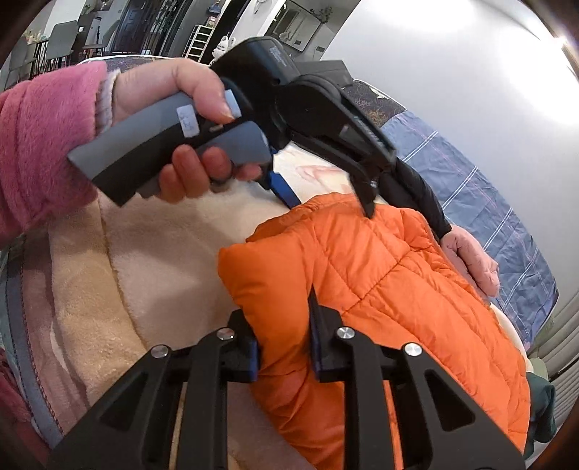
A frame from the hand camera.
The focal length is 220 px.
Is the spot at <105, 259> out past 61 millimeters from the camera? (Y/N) Y
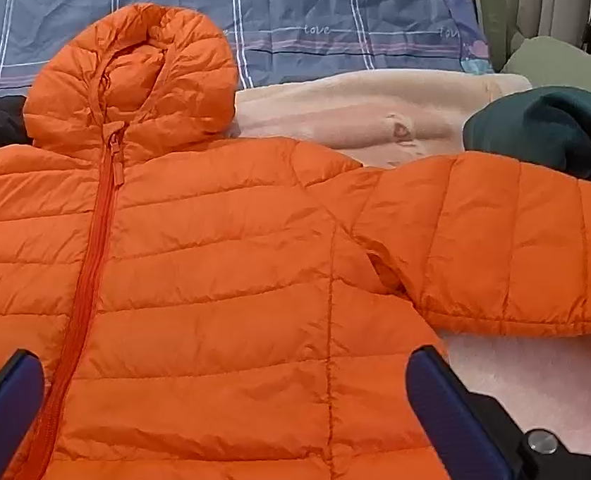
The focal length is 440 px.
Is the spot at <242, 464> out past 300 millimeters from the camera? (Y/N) N
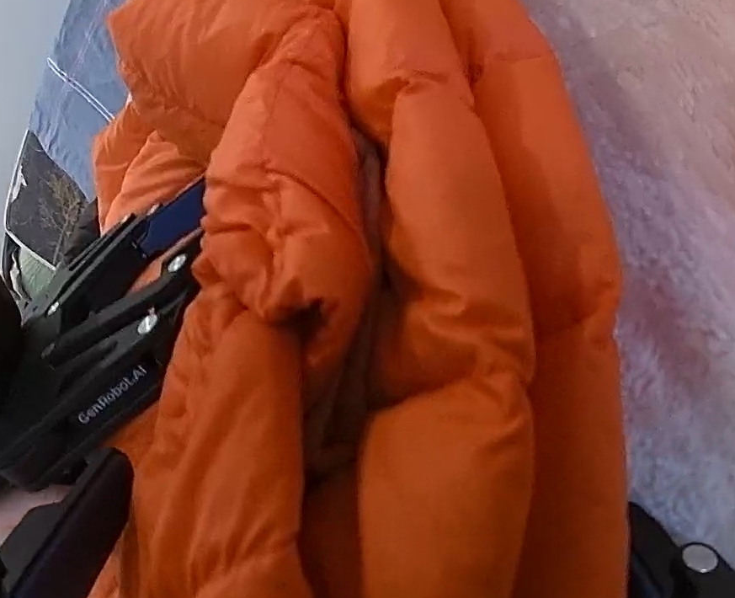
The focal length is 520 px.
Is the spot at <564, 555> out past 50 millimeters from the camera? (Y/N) Y
